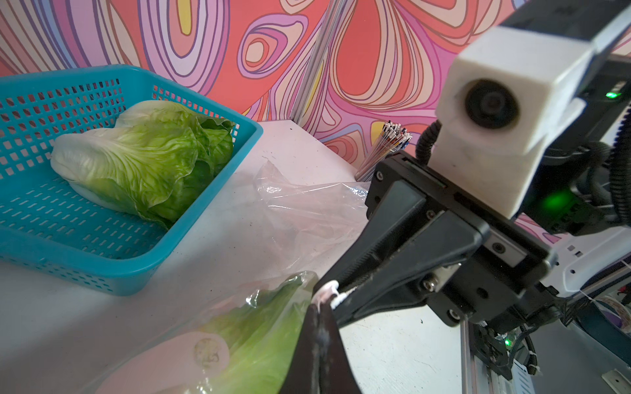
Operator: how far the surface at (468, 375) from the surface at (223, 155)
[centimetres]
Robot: 52.7 cm
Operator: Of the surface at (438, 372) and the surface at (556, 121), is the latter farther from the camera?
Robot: nope
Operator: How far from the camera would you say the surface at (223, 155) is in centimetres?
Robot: 38.5 cm
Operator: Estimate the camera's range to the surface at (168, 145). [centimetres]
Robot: 27.8 cm
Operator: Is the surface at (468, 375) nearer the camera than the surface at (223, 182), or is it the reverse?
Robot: the surface at (223, 182)
